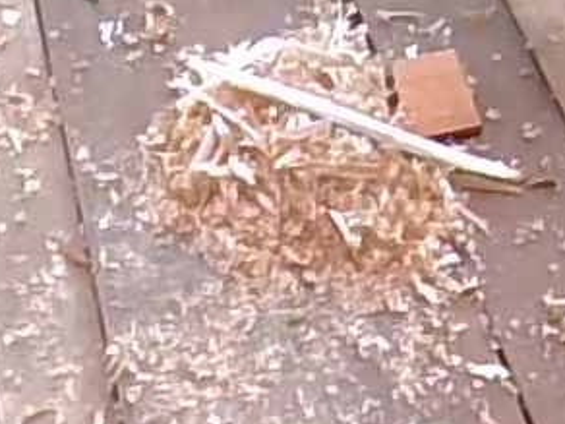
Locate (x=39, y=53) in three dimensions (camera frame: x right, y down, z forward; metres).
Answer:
(-0.159, -0.105, 0.757)

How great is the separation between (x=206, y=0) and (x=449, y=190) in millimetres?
231

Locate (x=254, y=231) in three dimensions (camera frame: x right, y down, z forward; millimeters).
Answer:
(-16, 11, 643)

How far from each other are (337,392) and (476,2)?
11.36 inches

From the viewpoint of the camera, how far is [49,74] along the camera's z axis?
0.744 meters

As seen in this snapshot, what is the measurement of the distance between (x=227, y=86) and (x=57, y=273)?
149 mm

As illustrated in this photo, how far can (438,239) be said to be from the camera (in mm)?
625

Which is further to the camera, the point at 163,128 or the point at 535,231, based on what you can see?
the point at 163,128

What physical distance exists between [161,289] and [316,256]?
8.8cm

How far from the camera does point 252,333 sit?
2.012 feet

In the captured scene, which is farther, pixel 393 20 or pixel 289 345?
pixel 393 20

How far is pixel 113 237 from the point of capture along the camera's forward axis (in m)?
0.663

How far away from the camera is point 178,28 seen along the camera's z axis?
748mm

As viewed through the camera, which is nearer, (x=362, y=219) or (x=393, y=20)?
(x=362, y=219)

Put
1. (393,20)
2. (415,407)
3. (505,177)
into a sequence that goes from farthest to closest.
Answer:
1. (393,20)
2. (505,177)
3. (415,407)

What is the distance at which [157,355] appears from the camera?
0.613m

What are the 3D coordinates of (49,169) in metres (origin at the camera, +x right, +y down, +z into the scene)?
(-0.141, -0.026, 0.700)

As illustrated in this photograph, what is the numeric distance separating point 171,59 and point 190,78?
29 millimetres

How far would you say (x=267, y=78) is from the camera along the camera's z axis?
68.7cm

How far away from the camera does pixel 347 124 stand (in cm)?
66.0

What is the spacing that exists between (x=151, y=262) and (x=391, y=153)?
151 mm

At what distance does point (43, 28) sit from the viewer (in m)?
0.767

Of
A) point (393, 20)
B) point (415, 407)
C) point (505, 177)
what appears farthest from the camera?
point (393, 20)
